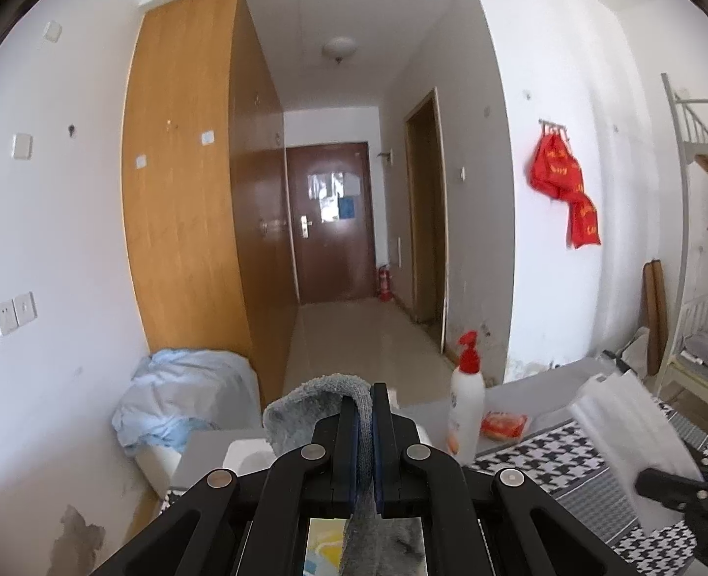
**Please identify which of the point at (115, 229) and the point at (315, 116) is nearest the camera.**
point at (115, 229)

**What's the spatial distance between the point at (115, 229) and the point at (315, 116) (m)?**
3.10

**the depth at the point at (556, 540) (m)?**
0.04

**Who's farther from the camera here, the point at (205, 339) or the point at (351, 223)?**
point at (351, 223)

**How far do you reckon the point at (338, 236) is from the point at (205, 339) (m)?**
2.68

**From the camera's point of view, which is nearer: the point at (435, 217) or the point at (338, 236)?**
point at (435, 217)

